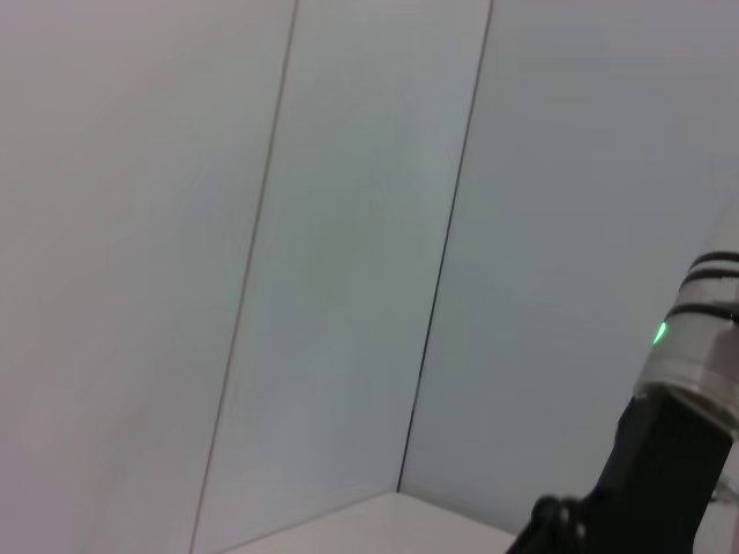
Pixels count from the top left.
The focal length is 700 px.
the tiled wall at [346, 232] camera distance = 25.9 in.
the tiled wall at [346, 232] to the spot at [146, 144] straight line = 9.8 in.
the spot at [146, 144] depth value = 17.4 in.
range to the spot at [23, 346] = 15.6 in.
